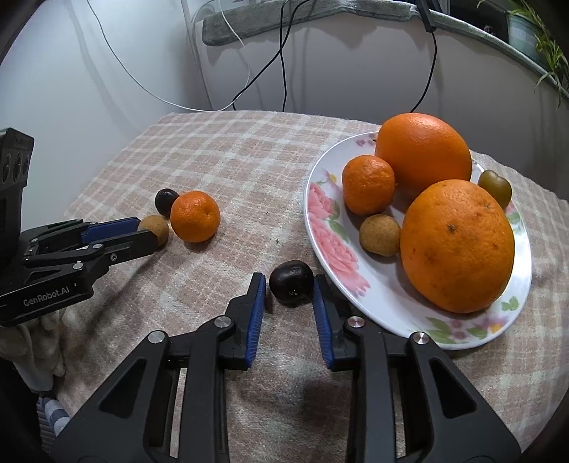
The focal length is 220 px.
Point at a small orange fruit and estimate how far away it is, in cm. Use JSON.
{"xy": [194, 216], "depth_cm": 13.7}
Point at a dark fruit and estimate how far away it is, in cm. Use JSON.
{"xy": [291, 282], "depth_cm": 11.2}
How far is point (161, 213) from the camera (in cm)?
17.5
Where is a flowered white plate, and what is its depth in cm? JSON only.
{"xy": [376, 283], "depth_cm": 10.3}
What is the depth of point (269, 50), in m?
0.335
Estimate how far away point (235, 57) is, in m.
0.366
